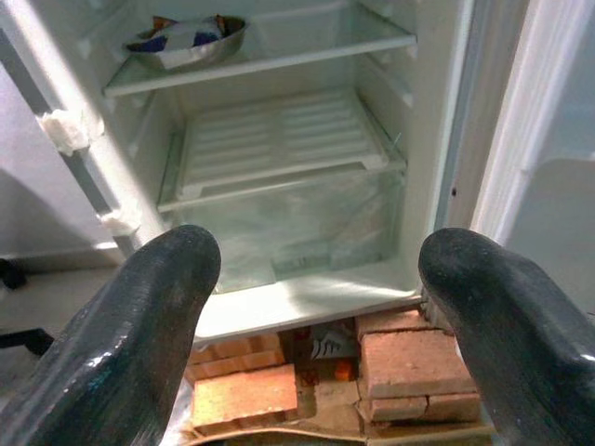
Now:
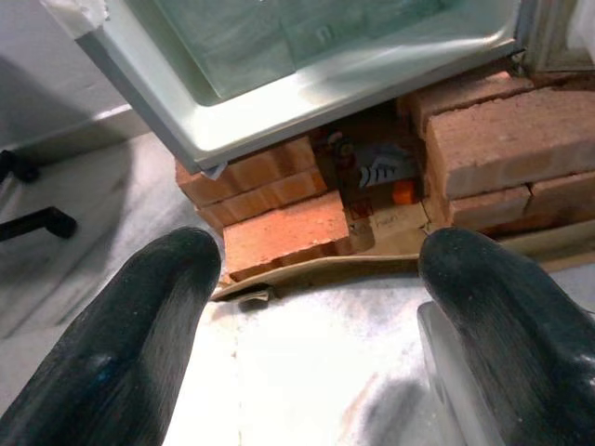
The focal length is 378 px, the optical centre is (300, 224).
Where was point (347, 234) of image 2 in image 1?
[295, 405]
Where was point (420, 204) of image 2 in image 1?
[355, 383]
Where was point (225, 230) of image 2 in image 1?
[197, 384]
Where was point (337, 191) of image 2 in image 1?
[292, 364]
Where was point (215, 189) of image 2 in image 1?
[198, 355]
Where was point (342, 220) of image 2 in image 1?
[293, 392]
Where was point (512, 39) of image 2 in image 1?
[420, 296]
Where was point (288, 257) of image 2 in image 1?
[246, 419]
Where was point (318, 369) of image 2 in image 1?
out of view
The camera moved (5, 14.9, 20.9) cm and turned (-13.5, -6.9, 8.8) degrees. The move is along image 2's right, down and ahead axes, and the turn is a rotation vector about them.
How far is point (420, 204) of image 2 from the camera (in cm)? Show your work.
In image 1: (355, 383)
Lens distortion: small
Corrected for the turn = (355, 383) rotated by (13.5, 6.9, -8.8) degrees = (414, 276)
Shift in y = 276 − 204 = 72 px
Pixels from centre = 276 − 224 = 52 px
Depth = (focal length × move down − pixels from centre × move ahead) ÷ shift = (378 × 14.9 − 52 × 20.9) ÷ 72 = (5632.2 − 1086.8) ÷ 72 = 4545.4 ÷ 72 = 63.1 cm
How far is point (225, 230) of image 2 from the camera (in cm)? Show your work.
In image 1: (197, 384)
Lens distortion: small
Corrected for the turn = (197, 384) rotated by (13.5, 6.9, -8.8) degrees = (267, 294)
Shift in y = 294 − 230 = 64 px
Pixels from centre = 294 − 224 = 70 px
Depth = (focal length × move down − pixels from centre × move ahead) ÷ shift = (378 × 14.9 − 70 × 20.9) ÷ 64 = (5632.2 − 1463) ÷ 64 = 4169.2 ÷ 64 = 65.1 cm
